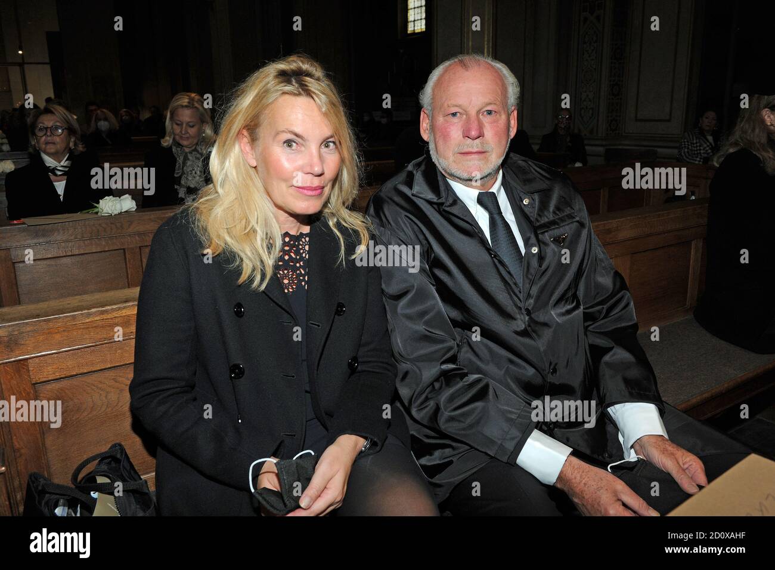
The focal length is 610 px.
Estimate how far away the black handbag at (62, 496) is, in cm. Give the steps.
Opposite edges: (23, 500), (96, 500)
Real size ≈ 16.8 cm
Apparent size = 96 - 23 = 73 px
Depth = focal length * real size / apparent size = 610 * 16.8 / 73 = 140.4 cm
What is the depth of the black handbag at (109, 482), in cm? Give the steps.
Opposite edges: (110, 446), (155, 515)
Real size ≈ 20.6 cm
Apparent size = sqrt((155 - 110)^2 + (515 - 446)^2) = 82 px
Depth = focal length * real size / apparent size = 610 * 20.6 / 82 = 153.2 cm
